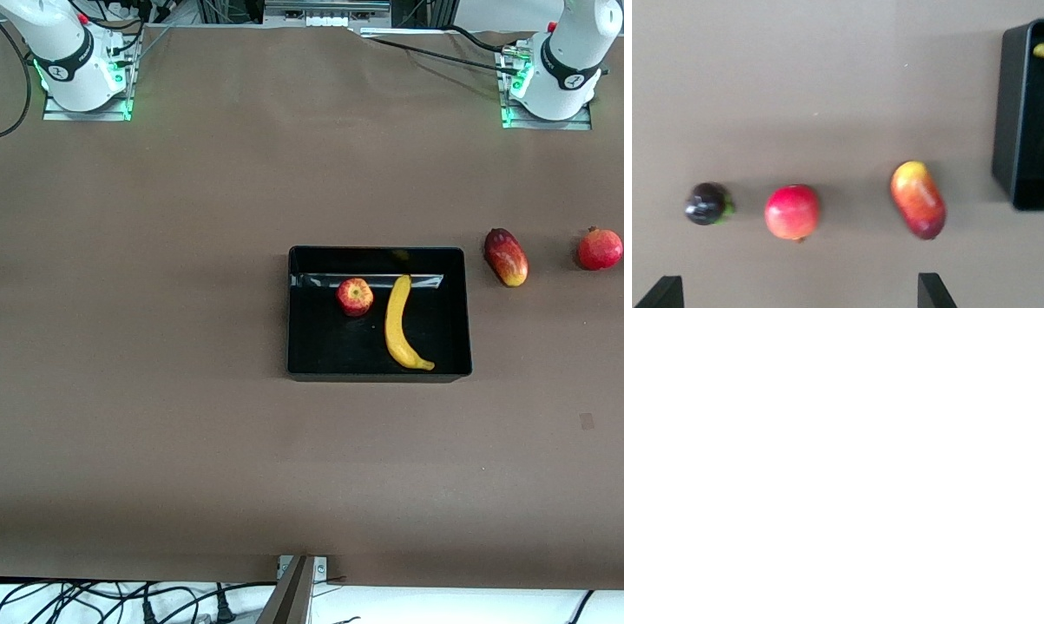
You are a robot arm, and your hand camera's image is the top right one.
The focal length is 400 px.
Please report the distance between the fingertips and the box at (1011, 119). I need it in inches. 17 in
